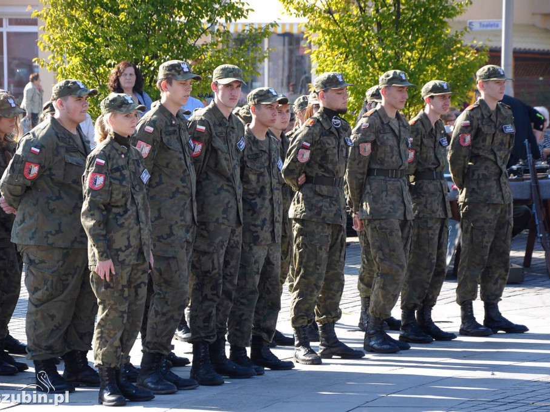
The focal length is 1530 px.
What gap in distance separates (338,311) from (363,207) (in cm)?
98

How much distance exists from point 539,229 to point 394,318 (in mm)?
4905

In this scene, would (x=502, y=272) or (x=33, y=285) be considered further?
(x=502, y=272)

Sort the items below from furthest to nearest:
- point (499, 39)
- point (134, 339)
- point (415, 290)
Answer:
point (499, 39)
point (415, 290)
point (134, 339)

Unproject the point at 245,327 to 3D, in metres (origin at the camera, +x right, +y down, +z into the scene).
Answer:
(-0.23, 0.95, 11.86)

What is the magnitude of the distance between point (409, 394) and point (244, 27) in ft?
39.6

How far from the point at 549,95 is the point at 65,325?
38093mm

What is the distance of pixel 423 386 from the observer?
11.0 metres

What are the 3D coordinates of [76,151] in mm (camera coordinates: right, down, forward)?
(-1448, -394, 11114)

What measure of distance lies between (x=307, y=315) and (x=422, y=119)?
268 cm

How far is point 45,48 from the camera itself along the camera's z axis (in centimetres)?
2067

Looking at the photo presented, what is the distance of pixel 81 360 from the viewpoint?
11.4 m

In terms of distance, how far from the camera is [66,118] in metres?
11.2

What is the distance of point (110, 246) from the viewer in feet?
33.4

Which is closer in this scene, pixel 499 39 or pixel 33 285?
pixel 33 285

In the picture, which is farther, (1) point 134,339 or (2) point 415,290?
(2) point 415,290

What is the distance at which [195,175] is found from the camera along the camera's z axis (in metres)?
11.6

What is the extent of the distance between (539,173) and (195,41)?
4975 millimetres

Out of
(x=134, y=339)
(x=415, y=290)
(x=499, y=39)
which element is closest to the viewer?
(x=134, y=339)

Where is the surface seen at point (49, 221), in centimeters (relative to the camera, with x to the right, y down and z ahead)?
(-160, 11, 1082)

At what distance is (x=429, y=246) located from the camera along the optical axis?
14166mm

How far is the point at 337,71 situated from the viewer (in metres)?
23.2

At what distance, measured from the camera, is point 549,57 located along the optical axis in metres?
46.6
